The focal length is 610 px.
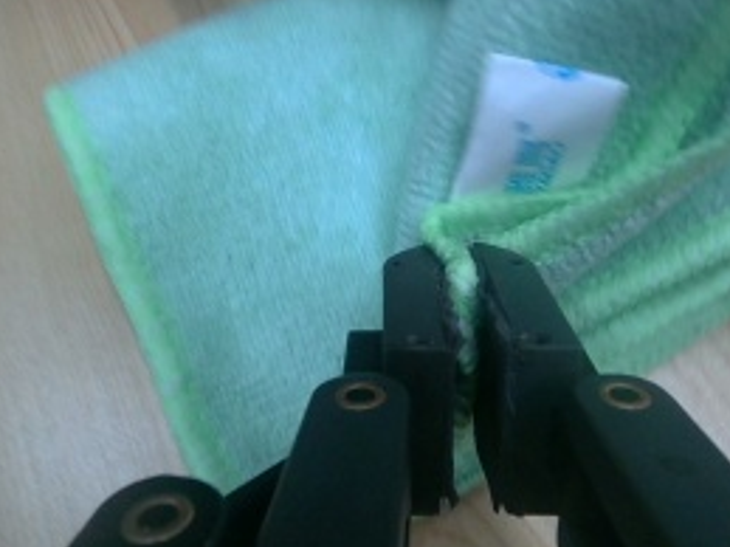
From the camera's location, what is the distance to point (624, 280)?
0.309ft

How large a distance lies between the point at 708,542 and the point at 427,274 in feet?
0.175

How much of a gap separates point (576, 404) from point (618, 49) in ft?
0.185

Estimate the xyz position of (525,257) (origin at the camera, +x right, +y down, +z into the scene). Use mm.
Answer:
(25, -2, 92)

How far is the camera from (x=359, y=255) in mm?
113

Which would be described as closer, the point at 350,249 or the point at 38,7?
the point at 350,249

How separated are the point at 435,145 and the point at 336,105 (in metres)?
0.034

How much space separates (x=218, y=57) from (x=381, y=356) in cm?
9.6

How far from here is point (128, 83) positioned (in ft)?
0.485

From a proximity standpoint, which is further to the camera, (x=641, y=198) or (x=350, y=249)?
(x=350, y=249)

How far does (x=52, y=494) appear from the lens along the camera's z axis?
0.405ft

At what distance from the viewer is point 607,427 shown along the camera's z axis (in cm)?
6.2

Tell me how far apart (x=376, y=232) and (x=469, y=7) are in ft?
0.140

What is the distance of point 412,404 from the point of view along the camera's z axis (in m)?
0.076

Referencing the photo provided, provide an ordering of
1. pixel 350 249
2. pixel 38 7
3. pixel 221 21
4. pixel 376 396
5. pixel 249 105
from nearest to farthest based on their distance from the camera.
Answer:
pixel 376 396, pixel 350 249, pixel 249 105, pixel 221 21, pixel 38 7

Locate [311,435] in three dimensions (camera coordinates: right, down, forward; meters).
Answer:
(-0.005, 0.017, 0.064)

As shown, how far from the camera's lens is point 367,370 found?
0.269 ft

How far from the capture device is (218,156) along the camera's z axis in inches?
5.10

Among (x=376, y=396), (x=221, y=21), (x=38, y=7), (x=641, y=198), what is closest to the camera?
(x=376, y=396)

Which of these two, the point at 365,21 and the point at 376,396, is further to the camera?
the point at 365,21

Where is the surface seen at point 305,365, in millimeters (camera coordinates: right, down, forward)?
(-10, 15, 102)

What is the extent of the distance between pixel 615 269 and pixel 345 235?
0.049 meters

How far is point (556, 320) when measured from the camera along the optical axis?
0.077 meters
